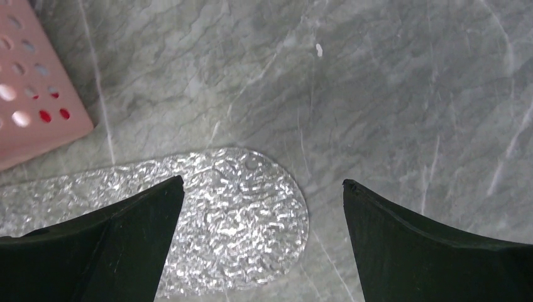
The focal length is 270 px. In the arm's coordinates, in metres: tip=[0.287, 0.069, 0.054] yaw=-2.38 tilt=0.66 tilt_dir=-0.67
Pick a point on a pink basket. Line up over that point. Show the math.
Pink basket: pixel (45, 121)
Going straight down, the gripper lands at: (270, 161)
Gap right in the image ≈ -0.128 m
Gap up in the image ≈ 0.032 m
Image right, in the arm's axes = (cos(yaw), sin(yaw)) = (cos(-2.38), sin(-2.38)) = (-0.724, -0.690)
Image up, in the arm's axes = (-sin(yaw), cos(yaw)) = (0.690, -0.724)
Move = gap right × image right + gap up × image up = -0.128 × (-0.724, -0.690) + 0.032 × (0.690, -0.724) = (0.115, 0.065) m
Target = tip + move = (0.287, 0.069) + (0.115, 0.065) = (0.402, 0.134) m
Distance to move = √(0.115² + 0.065²) = 0.132 m
Already lined up (within 0.02 m)? 0.132 ≥ 0.02, so no
